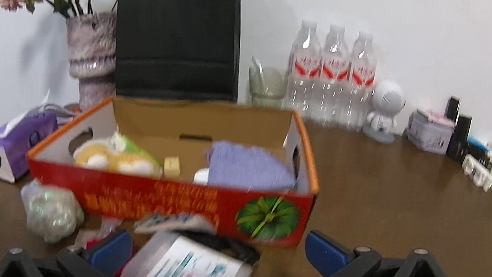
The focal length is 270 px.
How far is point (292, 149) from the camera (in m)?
0.37
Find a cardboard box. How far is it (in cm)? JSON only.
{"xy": [183, 129], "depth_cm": 46.3}
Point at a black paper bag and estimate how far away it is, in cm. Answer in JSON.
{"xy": [179, 16], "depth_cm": 44.8}
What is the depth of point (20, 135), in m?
0.33
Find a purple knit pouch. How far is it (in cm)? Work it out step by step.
Location: (235, 165)
Edges: (208, 161), (290, 171)
Size in the image = sqrt((290 - 208)^2 + (171 - 161)^2) = 83 px
Actual size ≈ 11.2 cm
Depth = focal length * actual size / size in the image = 270 * 11.2 / 83 = 36.4 cm
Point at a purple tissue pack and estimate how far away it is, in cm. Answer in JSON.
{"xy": [12, 141], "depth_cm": 31.5}
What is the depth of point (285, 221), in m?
0.24
